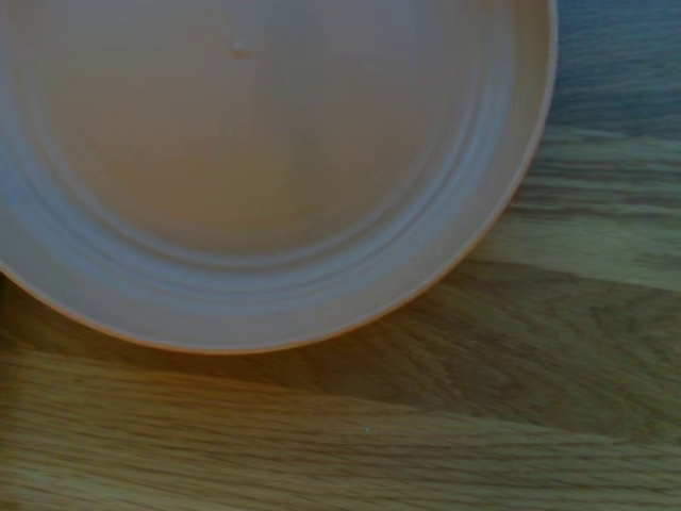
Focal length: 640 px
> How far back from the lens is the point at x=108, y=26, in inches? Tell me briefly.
The range from the camera to the point at x=108, y=26 is 8.1 in.
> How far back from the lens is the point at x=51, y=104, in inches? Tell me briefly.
The range from the camera to the point at x=51, y=104 is 8.1 in.
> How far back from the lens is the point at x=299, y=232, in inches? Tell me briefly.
The range from the camera to the point at x=299, y=232 is 7.9 in.
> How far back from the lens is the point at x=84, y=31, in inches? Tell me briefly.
The range from the camera to the point at x=84, y=31 is 8.1 in.
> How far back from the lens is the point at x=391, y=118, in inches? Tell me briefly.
The range from the camera to the point at x=391, y=118 is 8.0 in.
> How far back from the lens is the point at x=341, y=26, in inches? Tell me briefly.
The range from the camera to the point at x=341, y=26 is 8.0 in.
